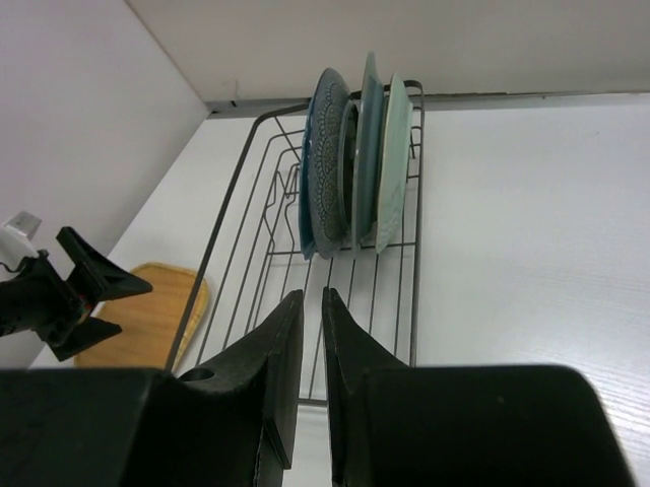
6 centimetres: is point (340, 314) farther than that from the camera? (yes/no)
Yes
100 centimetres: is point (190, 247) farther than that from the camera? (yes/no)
No
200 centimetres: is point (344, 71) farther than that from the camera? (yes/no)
No
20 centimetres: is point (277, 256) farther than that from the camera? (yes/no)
Yes
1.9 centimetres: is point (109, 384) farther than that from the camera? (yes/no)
Yes
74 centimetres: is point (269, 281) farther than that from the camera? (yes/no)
No
